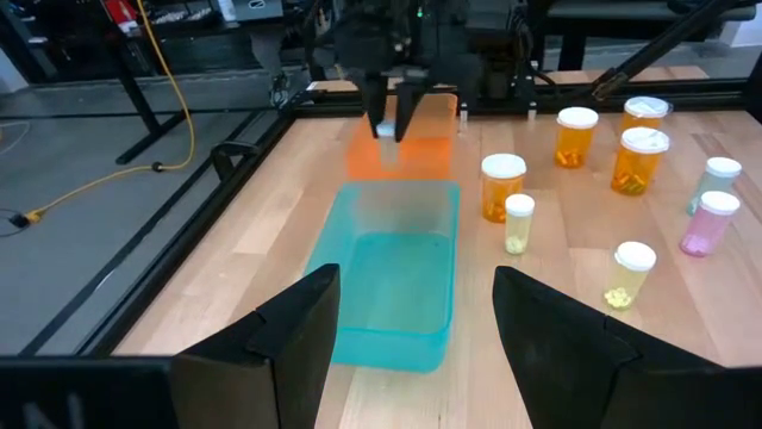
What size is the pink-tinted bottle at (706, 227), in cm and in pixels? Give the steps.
Physical span ≈ 6.5 cm
Edges: (693, 255), (724, 192)
Span in the image = √((724 - 693)² + (255 - 192)²) = 70 px
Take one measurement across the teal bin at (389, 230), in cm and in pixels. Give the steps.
Physical span ≈ 14.4 cm
Edges: (306, 268), (452, 278)
Span in the image = √((452 - 306)² + (278 - 268)²) = 146 px
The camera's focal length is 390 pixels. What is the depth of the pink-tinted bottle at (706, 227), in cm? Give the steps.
Distance from the camera = focal length · physical span / span in the image = 390 · 6.5 / 70 = 36.2 cm
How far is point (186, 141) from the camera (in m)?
2.674
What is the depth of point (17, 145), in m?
2.964
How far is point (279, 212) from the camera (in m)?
0.509
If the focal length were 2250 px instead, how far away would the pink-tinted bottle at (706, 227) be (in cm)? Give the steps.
Distance from the camera = focal length · physical span / span in the image = 2250 · 6.5 / 70 = 208.9 cm
